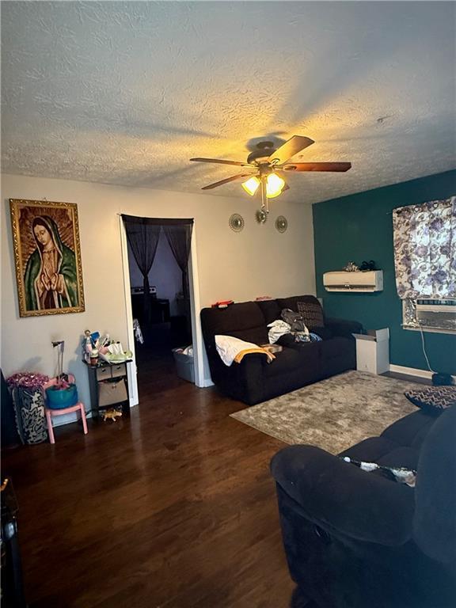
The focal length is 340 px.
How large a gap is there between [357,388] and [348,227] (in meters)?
2.49

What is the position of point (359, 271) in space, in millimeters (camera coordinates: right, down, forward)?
(1935, -485, 5039)

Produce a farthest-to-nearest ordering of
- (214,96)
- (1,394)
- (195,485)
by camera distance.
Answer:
(1,394) → (195,485) → (214,96)

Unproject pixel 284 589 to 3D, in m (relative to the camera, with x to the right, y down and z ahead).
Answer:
(0.27, 1.35, 1.61)

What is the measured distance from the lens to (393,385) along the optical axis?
4.16 meters

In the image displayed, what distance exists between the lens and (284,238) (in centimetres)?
542

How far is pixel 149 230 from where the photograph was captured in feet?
14.2

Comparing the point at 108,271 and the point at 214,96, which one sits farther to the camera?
the point at 108,271

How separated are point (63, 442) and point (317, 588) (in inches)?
101

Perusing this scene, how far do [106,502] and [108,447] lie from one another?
77 centimetres

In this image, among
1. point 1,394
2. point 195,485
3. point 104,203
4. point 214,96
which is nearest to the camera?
point 214,96

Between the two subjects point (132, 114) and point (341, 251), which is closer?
point (132, 114)

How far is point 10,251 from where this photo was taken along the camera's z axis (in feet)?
10.6

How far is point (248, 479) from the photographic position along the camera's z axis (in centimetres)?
245

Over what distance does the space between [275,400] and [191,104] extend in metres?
3.02

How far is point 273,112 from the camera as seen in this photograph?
2.25m

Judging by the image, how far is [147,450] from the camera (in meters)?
2.94

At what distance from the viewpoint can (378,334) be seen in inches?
184

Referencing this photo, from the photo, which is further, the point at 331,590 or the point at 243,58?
the point at 243,58

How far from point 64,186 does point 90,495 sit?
288 centimetres

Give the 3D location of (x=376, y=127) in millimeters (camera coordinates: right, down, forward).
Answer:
(1132, -1349, 2602)

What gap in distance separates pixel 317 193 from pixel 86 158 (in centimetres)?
317

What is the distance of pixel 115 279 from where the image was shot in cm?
386
